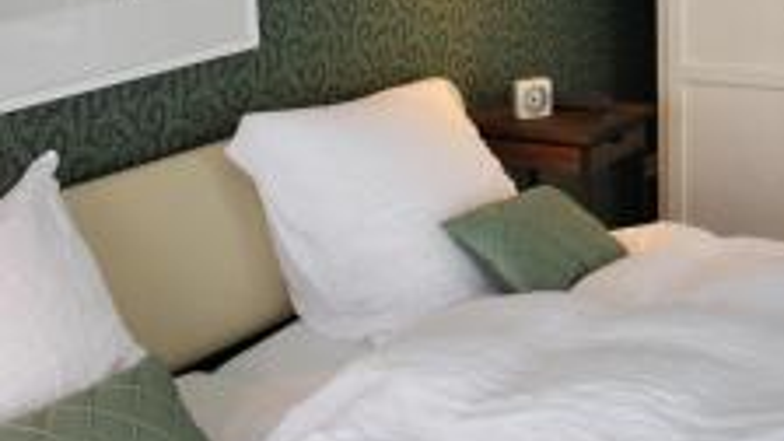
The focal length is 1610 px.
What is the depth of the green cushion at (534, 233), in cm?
325.2
